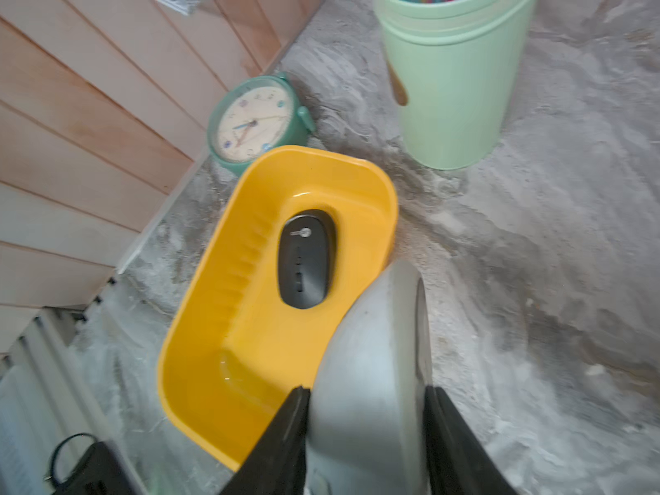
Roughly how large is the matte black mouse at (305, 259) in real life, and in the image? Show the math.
True size ≈ 9.5 cm
Edge pixels: (301, 308), (310, 210)
Size in the image = √((310 - 301)² + (308 - 210)²) = 98 px
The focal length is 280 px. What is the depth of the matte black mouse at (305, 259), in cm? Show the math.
Depth = focal length · true size / size in the image = 280 · 9.5 / 98 = 27.1 cm
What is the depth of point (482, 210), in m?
0.272
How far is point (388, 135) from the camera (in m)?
0.328
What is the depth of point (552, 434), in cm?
20.9
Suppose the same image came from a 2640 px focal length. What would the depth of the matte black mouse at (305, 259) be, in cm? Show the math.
Depth = focal length · true size / size in the image = 2640 · 9.5 / 98 = 255.9 cm
